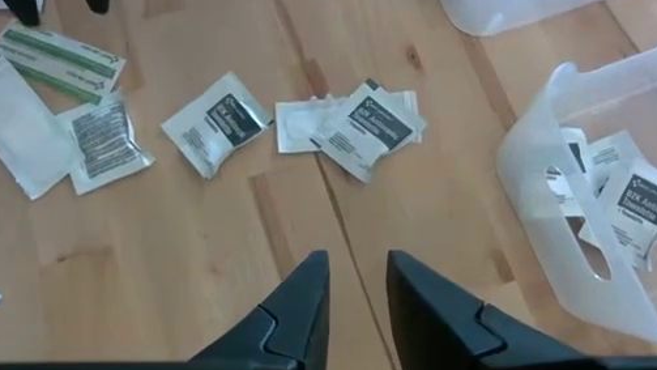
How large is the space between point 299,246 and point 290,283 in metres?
0.17

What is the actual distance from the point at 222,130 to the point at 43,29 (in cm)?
14.2

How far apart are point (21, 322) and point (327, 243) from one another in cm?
18.1

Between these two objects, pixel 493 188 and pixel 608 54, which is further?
pixel 608 54

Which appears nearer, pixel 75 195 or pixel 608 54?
pixel 75 195

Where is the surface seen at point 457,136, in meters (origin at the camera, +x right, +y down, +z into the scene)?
(0.082, -0.031, 0.273)

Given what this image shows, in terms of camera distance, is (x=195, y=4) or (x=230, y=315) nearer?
(x=230, y=315)

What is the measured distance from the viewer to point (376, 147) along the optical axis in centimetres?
26.2

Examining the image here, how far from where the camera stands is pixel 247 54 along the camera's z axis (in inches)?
11.16

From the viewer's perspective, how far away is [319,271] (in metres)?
0.09

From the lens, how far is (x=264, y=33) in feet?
0.94

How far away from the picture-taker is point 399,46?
0.946 ft

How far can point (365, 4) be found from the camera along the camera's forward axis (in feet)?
0.97

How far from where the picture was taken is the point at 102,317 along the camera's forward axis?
239mm

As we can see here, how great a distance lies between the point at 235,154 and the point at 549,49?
222 millimetres

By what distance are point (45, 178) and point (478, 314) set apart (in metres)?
0.27

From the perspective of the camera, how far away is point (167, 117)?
271 millimetres

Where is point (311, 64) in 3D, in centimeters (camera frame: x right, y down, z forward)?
(-1.1, -7.9, 28.3)

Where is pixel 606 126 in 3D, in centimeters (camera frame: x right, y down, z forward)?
(18.0, -3.8, 27.5)

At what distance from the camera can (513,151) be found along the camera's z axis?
24.2cm

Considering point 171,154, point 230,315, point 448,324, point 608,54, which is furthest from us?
point 608,54

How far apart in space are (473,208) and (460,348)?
0.21 metres

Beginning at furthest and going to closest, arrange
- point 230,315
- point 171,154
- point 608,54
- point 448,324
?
point 608,54 → point 171,154 → point 230,315 → point 448,324
